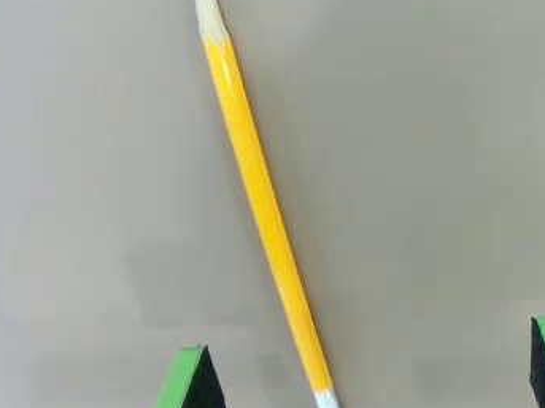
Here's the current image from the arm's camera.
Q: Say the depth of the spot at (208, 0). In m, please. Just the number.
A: 0.148
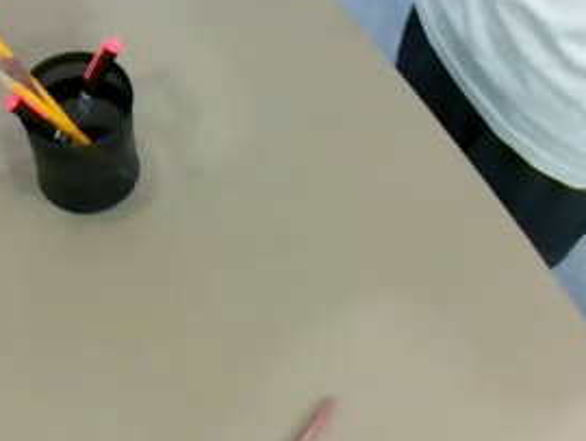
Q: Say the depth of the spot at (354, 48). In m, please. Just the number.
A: 0.702
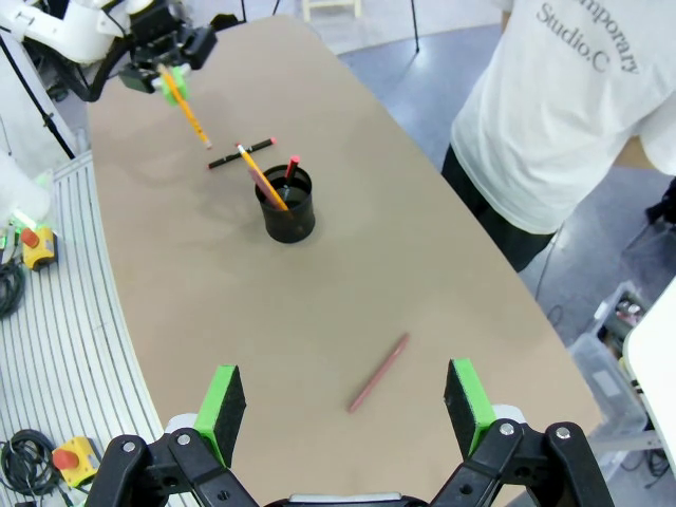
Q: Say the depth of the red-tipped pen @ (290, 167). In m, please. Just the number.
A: 0.546
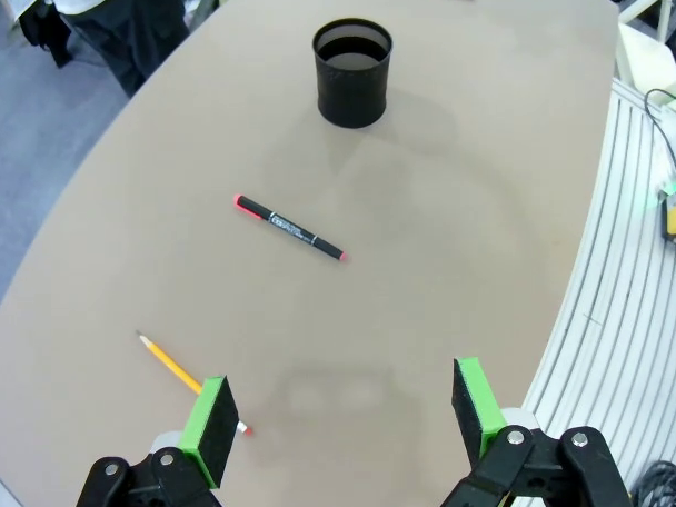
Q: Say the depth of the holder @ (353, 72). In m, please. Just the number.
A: 0.369
